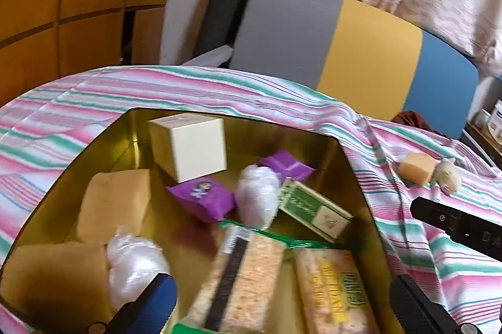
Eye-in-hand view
The green box at pixel column 314, row 210 is roughly 3.3cm across.
The real-world length of the green box at pixel column 314, row 210 comes to approximately 7.1cm.
Out of the cream box at pixel column 188, row 147 and the gold tin tray at pixel column 137, row 143, the one further from the camera is the gold tin tray.
